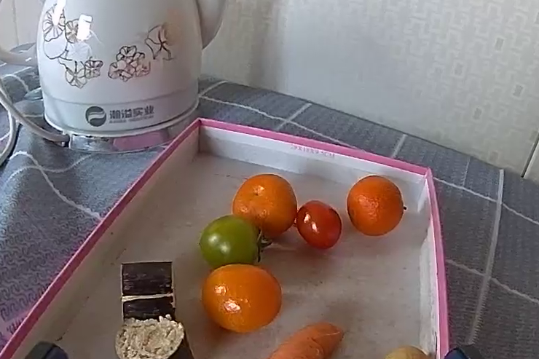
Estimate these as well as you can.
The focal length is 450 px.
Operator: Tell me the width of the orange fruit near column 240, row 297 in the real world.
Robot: 3.9 cm
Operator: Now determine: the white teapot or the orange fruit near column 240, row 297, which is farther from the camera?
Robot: the white teapot
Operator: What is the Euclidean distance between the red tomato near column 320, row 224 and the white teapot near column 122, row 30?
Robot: 20.5 cm
